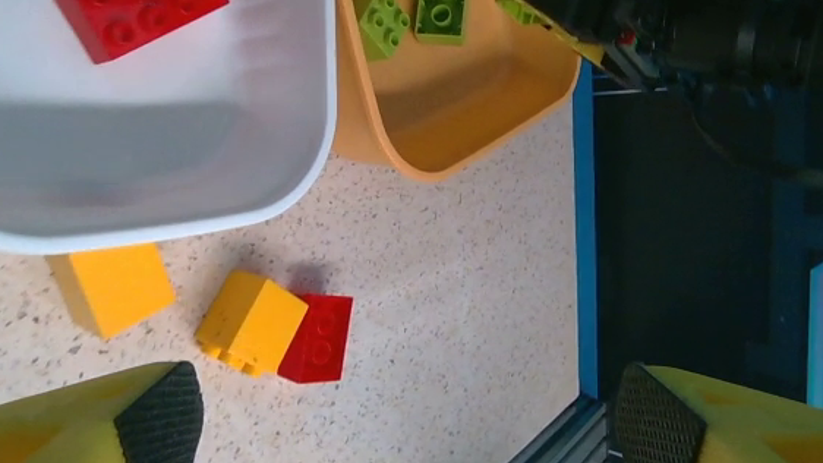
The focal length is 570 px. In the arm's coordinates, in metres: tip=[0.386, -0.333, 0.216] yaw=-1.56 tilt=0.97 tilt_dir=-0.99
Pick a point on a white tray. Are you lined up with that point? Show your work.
White tray: at (123, 126)
Where the gripper would land if lowered straight down: (16, 266)
Error right in the image ≈ 0.040 m
Error up in the image ≈ 0.058 m
Image right, in the arm's axes = (cos(yaw), sin(yaw)) = (cos(-1.56), sin(-1.56)) = (0.011, -1.000)
Image up, in the arm's axes = (-sin(yaw), cos(yaw)) = (1.000, 0.011)
Move = error right × image right + error up × image up = 0.040 × (0.011, -1.000) + 0.058 × (1.000, 0.011) = (0.058, -0.039) m
Target = tip + move = (0.386, -0.333) + (0.058, -0.039) = (0.444, -0.372) m
Length of the move = √(0.058² + (-0.039)²) = 0.070 m
Lined up (within 0.02 m)? 0.070 ≥ 0.02, so no
